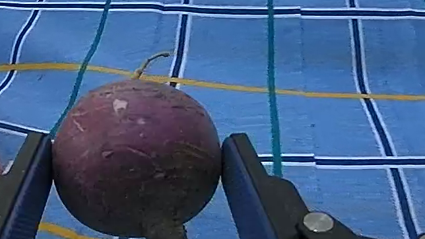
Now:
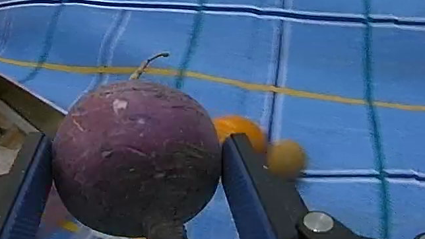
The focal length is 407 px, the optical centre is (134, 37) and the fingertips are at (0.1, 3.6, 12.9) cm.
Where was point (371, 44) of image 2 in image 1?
[274, 35]
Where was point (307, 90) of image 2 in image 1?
[208, 80]
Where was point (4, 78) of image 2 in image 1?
out of view
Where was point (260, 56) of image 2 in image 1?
[161, 50]
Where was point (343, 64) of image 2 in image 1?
[245, 55]
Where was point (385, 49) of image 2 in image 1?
[291, 39]
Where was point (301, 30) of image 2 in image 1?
[204, 24]
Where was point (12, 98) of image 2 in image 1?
out of view
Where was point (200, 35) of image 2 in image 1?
[105, 32]
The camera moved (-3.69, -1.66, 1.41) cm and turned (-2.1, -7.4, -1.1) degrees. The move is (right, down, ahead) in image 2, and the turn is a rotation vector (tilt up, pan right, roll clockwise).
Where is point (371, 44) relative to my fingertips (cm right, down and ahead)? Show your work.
In image 1: (274, 35)
Lens distortion: too large to triangulate
Depth ≈ 30.0 cm
Right of the camera ≈ 19.9 cm
Down from the camera ≈ 0.6 cm
Offset = (right, down, depth) − fingertips = (19.9, 0.6, 30.0) − (0.1, 3.6, 12.9) = (19.8, -3.0, 17.1) cm
Between the fingers? no
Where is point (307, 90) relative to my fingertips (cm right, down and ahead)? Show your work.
In image 1: (208, 80)
Lens distortion: too large to triangulate
Depth ≈ 29.6 cm
Right of the camera ≈ 13.6 cm
Down from the camera ≈ 4.1 cm
Offset = (right, down, depth) − fingertips = (13.6, 4.1, 29.6) − (0.1, 3.6, 12.9) = (13.5, 0.5, 16.7) cm
Between the fingers? no
